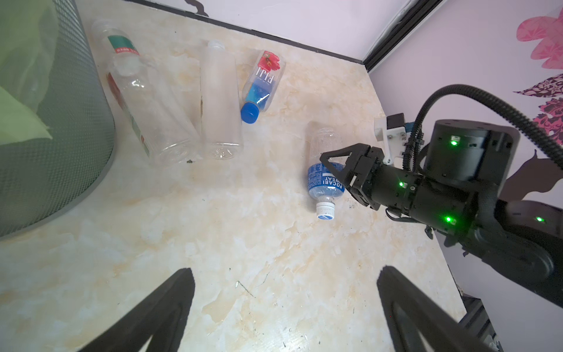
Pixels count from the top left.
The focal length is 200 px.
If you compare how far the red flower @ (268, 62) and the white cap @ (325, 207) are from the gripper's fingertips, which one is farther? The red flower
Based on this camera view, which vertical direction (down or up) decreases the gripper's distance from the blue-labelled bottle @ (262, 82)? Up
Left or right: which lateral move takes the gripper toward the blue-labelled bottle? Left
